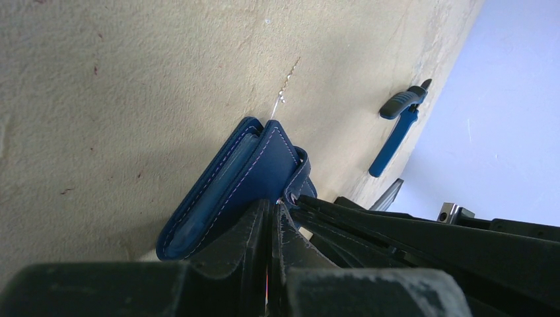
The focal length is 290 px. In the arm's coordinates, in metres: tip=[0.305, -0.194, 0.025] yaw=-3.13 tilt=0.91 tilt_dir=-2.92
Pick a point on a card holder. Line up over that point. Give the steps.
Card holder: pixel (259, 168)
Going straight down, the gripper lands at: (242, 189)
Gap right in the image: about 0.000 m
Gap up in the image: about 0.023 m
Image right, in the arm's axes = (cos(yaw), sin(yaw)) = (cos(-3.13), sin(-3.13)) = (-1.000, -0.012)
Image up, in the arm's axes = (-sin(yaw), cos(yaw)) = (0.012, -1.000)
Move = gap right * image right + gap up * image up = 0.000 * (-1.000, -0.012) + 0.023 * (0.012, -1.000) = (0.000, -0.023) m
New position = tip + move = (0.305, -0.194) + (0.000, -0.023) = (0.305, -0.217) m
Length of the move = sqrt(0.000^2 + (-0.023)^2) = 0.023 m
Lined up before moving (within 0.02 m)? 0.023 >= 0.02, so no
